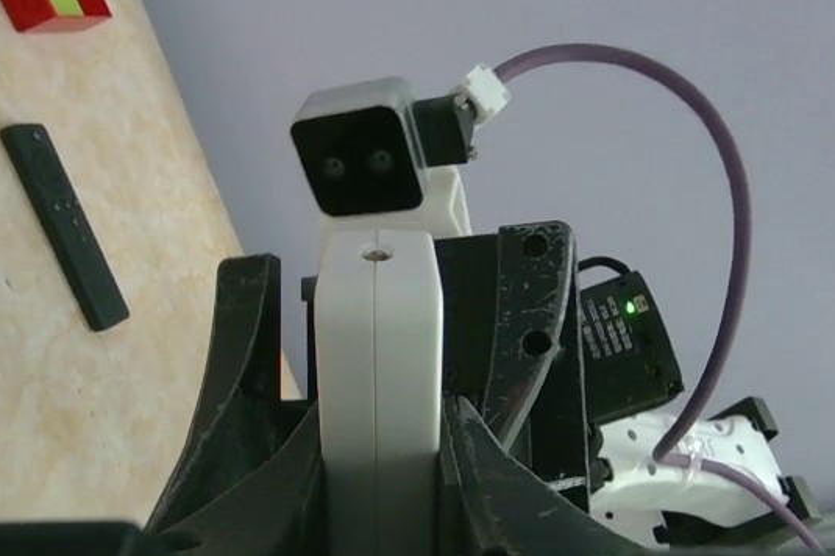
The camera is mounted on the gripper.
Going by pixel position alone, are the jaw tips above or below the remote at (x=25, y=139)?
below

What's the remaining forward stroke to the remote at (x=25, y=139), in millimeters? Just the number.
309

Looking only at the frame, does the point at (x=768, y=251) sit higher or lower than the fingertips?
higher

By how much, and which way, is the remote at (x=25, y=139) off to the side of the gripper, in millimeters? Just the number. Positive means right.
-252

